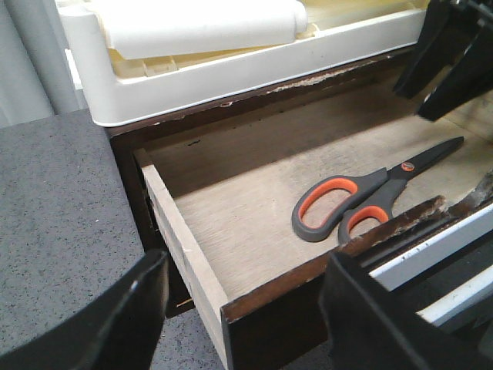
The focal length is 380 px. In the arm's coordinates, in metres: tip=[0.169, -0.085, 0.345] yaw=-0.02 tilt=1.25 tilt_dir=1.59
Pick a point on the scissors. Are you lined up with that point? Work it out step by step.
Scissors: pixel (362, 203)
Going straight down, the gripper lands: below the image
Offset right in the image ≈ 0.085 m
Offset up in the image ≈ 0.154 m
Image right, in the arm's axes = (cos(yaw), sin(yaw)) = (cos(-0.02), sin(-0.02)) = (1.000, -0.020)
Image up, in the arm's axes = (-sin(yaw), cos(yaw)) = (0.020, 1.000)
Move = offset right · image right + offset up · image up = 0.085 · (1.000, -0.020) + 0.154 · (0.020, 1.000) = (0.088, 0.152) m
Target = tip + move = (0.169, -0.085) + (0.088, 0.152) = (0.257, 0.067) m
Length of the move = √(0.088² + 0.152²) = 0.176 m
Lined up (within 0.02 m)? 0.176 ≥ 0.02, so no
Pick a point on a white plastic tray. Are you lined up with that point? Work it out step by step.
White plastic tray: pixel (193, 77)
Going straight down, the gripper lands: below the image
Offset right in the image ≈ -0.037 m
Offset up in the image ≈ 0.172 m
Image right, in the arm's axes = (cos(yaw), sin(yaw)) = (cos(-0.02), sin(-0.02)) = (1.000, -0.020)
Image up, in the arm's axes = (-sin(yaw), cos(yaw)) = (0.020, 1.000)
Move = offset right · image right + offset up · image up = -0.037 · (1.000, -0.020) + 0.172 · (0.020, 1.000) = (-0.034, 0.173) m
Target = tip + move = (0.169, -0.085) + (-0.034, 0.173) = (0.135, 0.088) m
Length of the move = √((-0.034)² + 0.173²) = 0.176 m
Lined up (within 0.02 m)? 0.176 ≥ 0.02, so no
